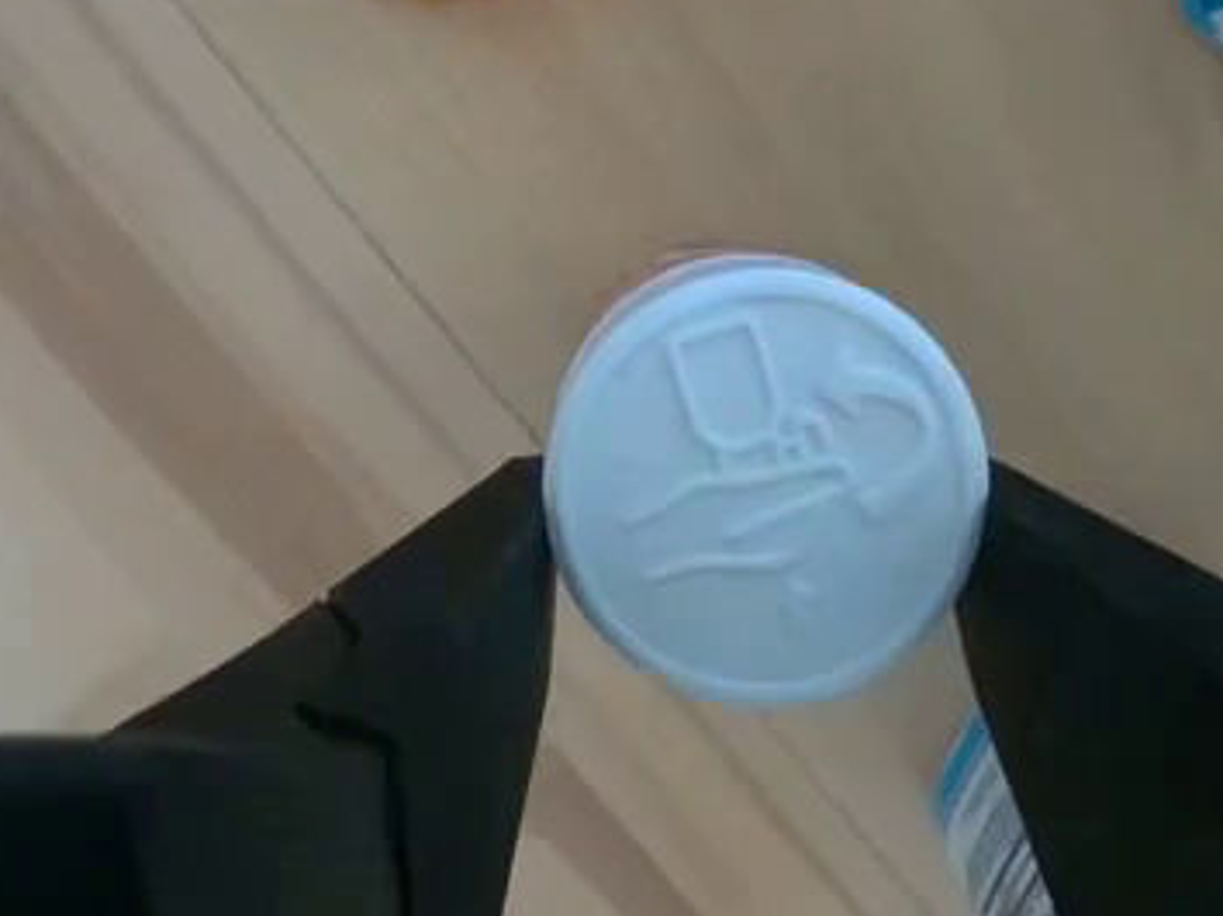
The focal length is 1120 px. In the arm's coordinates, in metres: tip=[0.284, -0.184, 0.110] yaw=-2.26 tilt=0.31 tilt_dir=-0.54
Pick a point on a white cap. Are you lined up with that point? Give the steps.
White cap: at (761, 454)
Going straight down, the gripper lands at: (764, 499)
Gap right in the image ≈ -0.001 m
Gap up in the image ≈ 0.007 m
Image right, in the arm's axes = (cos(yaw), sin(yaw)) = (cos(-2.26), sin(-2.26)) = (-0.636, -0.772)
Image up, in the arm's axes = (-sin(yaw), cos(yaw)) = (0.772, -0.636)
Move = gap right × image right + gap up × image up = -0.001 × (-0.636, -0.772) + 0.007 × (0.772, -0.636) = (0.006, -0.004) m
Target = tip + move = (0.284, -0.184) + (0.006, -0.004) = (0.290, -0.188) m
Distance to move = √(0.006² + (-0.004)²) = 0.007 m
Lined up (within 0.02 m)? 0.007 < 0.02, so yes
